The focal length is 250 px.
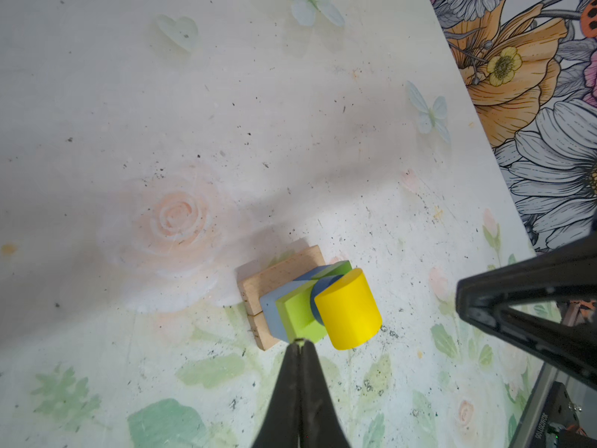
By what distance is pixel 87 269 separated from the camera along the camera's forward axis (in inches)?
6.21

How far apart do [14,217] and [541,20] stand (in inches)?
29.72

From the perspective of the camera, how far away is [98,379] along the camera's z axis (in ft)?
0.496

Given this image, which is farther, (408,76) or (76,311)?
(408,76)

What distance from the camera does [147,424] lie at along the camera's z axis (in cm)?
15.8

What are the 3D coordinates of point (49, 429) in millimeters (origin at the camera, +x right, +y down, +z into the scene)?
(-132, 102, 139)

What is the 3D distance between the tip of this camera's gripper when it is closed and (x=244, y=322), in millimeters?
111

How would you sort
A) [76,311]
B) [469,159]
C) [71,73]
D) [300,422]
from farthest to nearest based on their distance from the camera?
[469,159], [71,73], [76,311], [300,422]

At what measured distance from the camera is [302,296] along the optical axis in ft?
0.515

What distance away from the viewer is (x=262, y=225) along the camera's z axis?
0.719ft

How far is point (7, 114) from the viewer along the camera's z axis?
0.153m

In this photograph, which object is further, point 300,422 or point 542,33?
point 542,33

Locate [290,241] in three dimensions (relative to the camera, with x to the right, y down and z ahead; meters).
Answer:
(-0.008, 0.014, 0.229)

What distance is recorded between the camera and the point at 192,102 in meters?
0.210

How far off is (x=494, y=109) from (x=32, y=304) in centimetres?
74.7

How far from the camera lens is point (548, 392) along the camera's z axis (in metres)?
0.379

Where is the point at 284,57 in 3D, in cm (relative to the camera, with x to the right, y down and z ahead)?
(-1.5, -17.1, 27.0)

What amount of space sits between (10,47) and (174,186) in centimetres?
12.5

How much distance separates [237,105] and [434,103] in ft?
1.130

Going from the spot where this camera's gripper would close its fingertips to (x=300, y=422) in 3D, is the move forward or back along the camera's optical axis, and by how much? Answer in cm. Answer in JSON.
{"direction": "back", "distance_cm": 3.2}

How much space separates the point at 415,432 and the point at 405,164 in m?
0.283

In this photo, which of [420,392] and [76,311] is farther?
[420,392]

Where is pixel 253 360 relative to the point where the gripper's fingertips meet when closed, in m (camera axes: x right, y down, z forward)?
(-0.035, 0.048, 0.099)

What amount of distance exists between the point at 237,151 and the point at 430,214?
0.268 meters

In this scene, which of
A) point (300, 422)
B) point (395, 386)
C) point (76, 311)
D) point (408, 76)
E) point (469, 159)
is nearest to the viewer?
point (300, 422)

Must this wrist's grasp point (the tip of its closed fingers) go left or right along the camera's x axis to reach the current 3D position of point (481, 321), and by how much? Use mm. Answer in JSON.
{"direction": "right", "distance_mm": 84}

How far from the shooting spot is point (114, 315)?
0.525ft
